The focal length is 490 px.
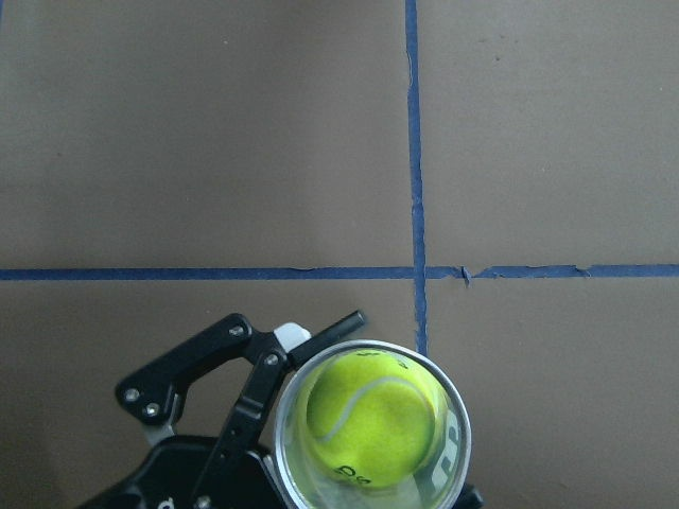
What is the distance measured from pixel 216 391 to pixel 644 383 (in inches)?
13.33

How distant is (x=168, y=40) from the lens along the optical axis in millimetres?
452

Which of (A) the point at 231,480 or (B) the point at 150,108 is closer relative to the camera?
(A) the point at 231,480

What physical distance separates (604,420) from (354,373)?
290 mm

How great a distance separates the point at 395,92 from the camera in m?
0.43

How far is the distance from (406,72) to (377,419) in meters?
0.34

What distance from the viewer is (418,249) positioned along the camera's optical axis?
407 millimetres

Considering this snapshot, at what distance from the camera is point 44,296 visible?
0.43 meters

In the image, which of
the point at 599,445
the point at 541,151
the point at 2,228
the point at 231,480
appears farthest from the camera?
the point at 2,228

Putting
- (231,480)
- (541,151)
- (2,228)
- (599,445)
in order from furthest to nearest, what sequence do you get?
(2,228) > (541,151) > (599,445) > (231,480)

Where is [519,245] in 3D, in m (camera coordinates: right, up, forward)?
(0.146, 0.006, 0.402)

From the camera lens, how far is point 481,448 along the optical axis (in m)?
0.38

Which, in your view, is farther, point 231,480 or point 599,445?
point 599,445

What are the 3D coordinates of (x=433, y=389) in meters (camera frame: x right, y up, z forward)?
(0.034, -0.050, 0.181)

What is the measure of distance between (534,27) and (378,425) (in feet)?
1.30

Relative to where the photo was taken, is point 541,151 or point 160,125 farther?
point 160,125

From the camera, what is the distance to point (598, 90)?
41.4cm

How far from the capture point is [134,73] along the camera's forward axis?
1.475 feet

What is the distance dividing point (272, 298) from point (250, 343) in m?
0.20

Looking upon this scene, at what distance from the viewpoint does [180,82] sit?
1.460 feet

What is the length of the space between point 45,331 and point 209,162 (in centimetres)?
20.3

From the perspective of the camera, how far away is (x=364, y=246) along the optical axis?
16.19 inches

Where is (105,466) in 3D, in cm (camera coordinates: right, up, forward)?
(-19.3, -17.5, 40.2)
